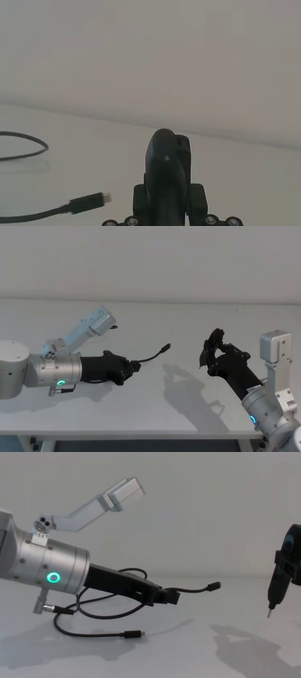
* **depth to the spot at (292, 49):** 514 mm
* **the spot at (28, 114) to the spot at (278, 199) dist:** 497 mm
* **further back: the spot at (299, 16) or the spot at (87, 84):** the spot at (87, 84)
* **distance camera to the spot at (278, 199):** 423 mm
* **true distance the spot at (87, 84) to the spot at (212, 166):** 321 mm
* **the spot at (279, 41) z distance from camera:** 515 mm
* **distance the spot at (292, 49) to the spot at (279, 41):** 25 mm
